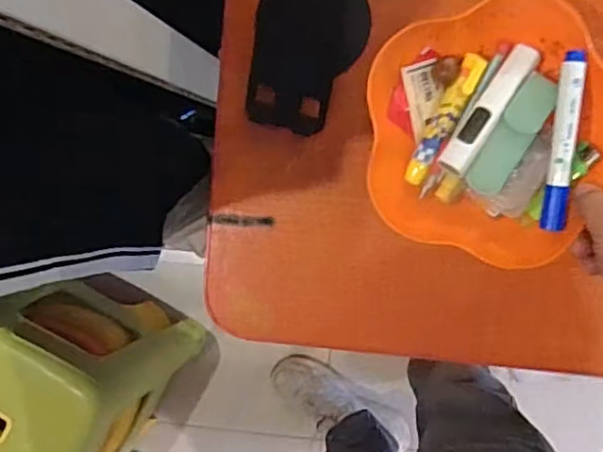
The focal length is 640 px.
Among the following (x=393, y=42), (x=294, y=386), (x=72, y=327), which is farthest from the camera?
(x=294, y=386)

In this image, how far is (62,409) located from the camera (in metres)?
0.950

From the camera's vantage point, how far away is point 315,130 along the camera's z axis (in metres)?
0.521

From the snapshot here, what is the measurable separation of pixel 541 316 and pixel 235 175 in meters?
0.277

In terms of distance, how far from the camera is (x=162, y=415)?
122.7 cm

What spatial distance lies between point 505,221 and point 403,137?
104 millimetres

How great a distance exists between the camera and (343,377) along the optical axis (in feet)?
3.841

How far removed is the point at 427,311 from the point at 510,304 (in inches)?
2.68

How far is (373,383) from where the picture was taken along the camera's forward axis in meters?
1.192

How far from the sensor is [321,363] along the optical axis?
3.880ft

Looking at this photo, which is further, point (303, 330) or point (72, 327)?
point (72, 327)

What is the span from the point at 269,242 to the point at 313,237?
3.7cm

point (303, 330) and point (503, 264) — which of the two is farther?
point (303, 330)

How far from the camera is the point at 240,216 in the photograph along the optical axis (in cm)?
54.2

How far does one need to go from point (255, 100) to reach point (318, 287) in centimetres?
16.2

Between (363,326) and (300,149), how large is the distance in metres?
0.157

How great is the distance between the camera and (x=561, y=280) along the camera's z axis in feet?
1.684

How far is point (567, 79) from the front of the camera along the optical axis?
1.456ft

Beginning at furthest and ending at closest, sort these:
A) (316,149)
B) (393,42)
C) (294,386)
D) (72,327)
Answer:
(294,386), (72,327), (316,149), (393,42)

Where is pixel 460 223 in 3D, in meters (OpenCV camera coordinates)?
(0.124, -0.002, 0.496)

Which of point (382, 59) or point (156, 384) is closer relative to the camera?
point (382, 59)

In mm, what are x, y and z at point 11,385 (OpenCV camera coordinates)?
(-409, 227, 956)

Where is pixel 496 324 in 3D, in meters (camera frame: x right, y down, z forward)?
(0.162, 0.082, 0.523)
